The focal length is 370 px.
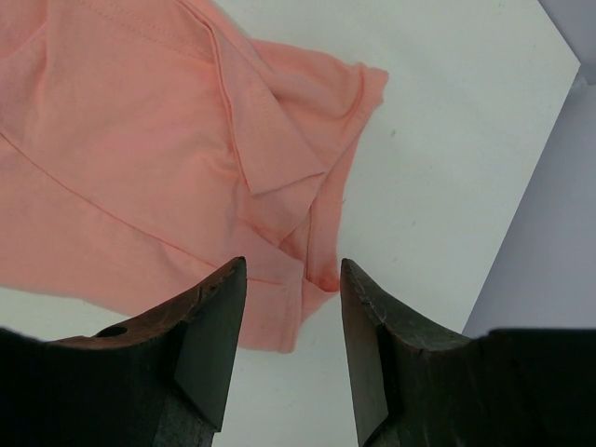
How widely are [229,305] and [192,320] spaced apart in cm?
3.4

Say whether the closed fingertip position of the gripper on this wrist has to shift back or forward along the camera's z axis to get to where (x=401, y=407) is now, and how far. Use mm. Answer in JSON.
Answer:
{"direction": "back", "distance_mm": 90}

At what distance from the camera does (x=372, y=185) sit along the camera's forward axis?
1.053ft

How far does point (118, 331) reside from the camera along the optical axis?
7.6 centimetres

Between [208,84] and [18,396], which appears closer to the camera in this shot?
[18,396]

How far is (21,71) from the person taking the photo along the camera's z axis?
0.611 feet

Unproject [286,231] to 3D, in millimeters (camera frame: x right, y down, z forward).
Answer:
(-14, 7, 270)

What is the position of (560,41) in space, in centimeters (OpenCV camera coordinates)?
(28.3, -20.0, 40.2)

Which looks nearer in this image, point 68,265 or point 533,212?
point 68,265

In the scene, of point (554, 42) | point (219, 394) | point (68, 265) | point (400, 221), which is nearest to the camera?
point (219, 394)

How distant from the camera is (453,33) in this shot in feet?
1.08

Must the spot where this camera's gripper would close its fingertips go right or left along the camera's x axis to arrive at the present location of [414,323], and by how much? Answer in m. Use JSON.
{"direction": "right", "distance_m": 0.030}

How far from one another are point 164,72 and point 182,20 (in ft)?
0.10

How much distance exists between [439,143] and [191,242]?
0.24 meters

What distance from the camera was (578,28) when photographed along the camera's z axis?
1.269 feet

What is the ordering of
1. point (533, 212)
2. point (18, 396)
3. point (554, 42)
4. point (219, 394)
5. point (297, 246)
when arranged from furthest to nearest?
point (533, 212), point (554, 42), point (297, 246), point (219, 394), point (18, 396)

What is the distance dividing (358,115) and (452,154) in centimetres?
13.3

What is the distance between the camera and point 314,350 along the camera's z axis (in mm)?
327

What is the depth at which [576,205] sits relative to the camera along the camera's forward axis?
0.43 meters

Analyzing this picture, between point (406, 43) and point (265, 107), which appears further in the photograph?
point (406, 43)

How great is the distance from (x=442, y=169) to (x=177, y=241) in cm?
25.6

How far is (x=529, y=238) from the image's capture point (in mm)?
455

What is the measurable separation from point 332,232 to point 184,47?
6.64 inches

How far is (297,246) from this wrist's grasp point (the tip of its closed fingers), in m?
0.14

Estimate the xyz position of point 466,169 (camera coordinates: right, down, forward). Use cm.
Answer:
(16.4, -5.4, 37.2)

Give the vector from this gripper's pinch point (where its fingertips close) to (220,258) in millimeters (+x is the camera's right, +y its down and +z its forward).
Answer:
(-53, 7, 99)

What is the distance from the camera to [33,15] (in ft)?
0.60
